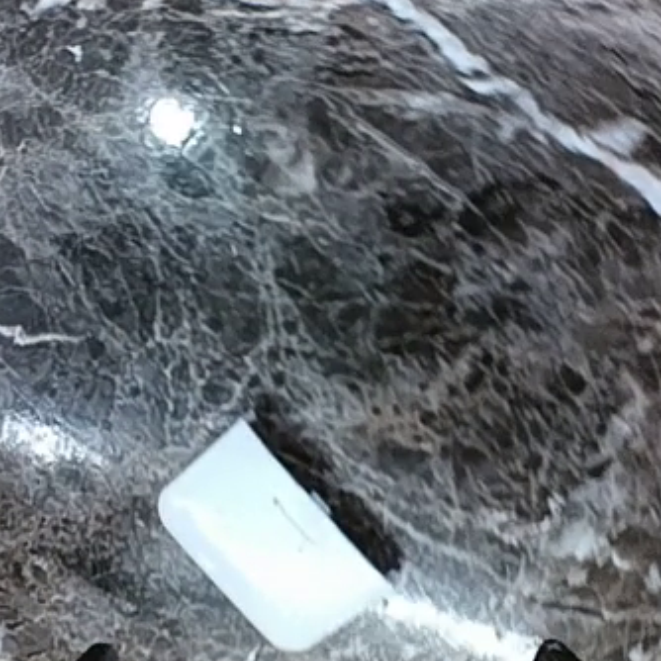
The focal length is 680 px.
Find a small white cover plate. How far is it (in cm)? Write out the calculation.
Pixel: (242, 517)
Edges: (194, 463), (341, 626)
Size in the image = √((341 − 194)² + (626 − 463)²) = 219 px
True size ≈ 5.3 cm
Distance from the camera = focal length × true size / size in the image = 680 × 5.3 / 219 = 16.5 cm
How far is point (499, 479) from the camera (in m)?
0.154
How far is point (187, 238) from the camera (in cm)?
16.3
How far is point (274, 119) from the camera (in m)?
0.156
